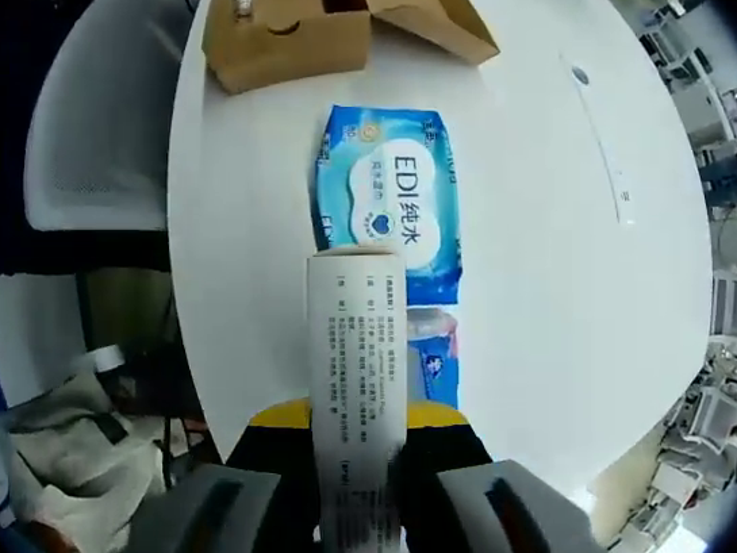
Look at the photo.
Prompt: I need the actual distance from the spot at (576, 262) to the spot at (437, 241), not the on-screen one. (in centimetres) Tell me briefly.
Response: Around 20.1 cm.

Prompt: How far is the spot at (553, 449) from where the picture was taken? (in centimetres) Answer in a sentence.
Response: The depth is 27.9 cm.

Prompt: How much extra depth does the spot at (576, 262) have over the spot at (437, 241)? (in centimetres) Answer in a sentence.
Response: Depth difference is 4.9 cm.

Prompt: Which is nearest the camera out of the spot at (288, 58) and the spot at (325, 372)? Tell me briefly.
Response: The spot at (325, 372), by the look of it.

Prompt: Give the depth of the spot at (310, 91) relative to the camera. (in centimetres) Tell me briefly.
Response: 25.1 cm or so.

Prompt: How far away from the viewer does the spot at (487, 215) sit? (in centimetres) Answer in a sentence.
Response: I'd estimate 26.6 cm.

